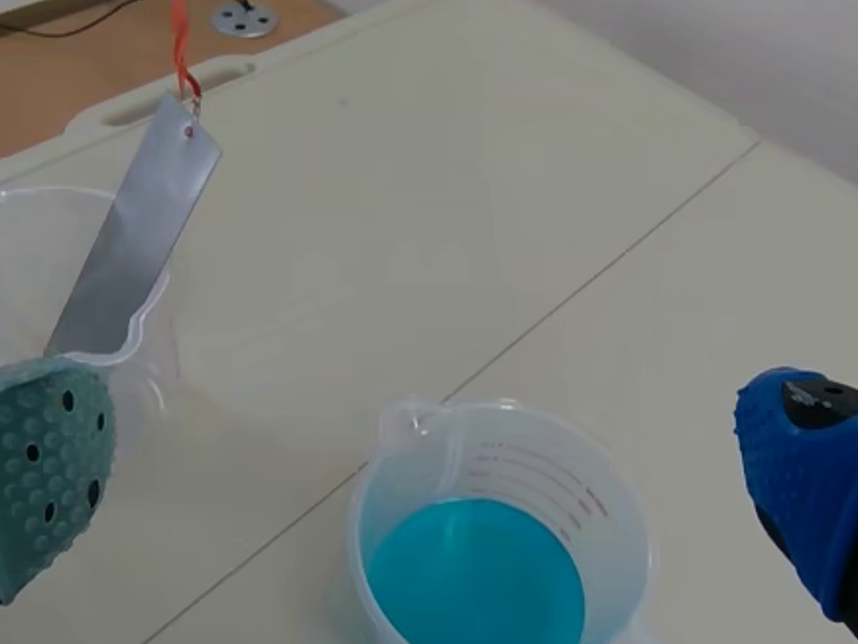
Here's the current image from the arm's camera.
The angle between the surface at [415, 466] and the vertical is 4°.
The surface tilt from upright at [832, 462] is 7°.
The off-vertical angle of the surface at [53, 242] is 11°.
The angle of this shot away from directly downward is 40°.
